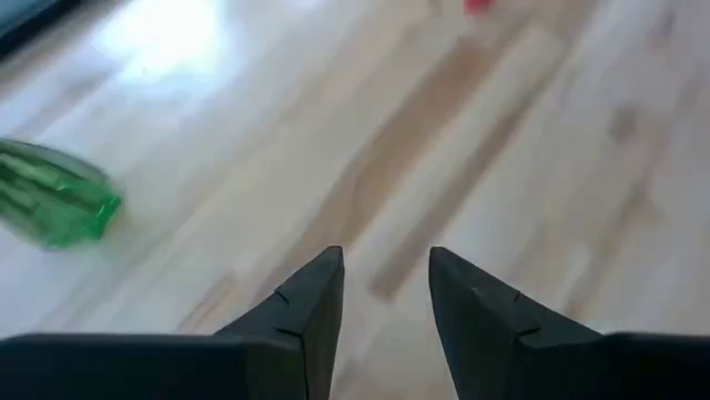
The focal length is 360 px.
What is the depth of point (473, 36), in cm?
31.5
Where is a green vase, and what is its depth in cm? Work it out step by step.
Position in the image: (60, 199)
Opposite edges: (36, 242), (65, 155)
Span in pixels = sqrt((65 - 36)**2 + (242 - 155)**2) = 92 px
Physical span ~ 6.7 cm
Distance from the camera = focal length * physical span / span in pixels = 360 * 6.7 / 92 = 26.2 cm
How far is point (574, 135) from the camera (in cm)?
27.9
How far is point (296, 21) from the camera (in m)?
0.324
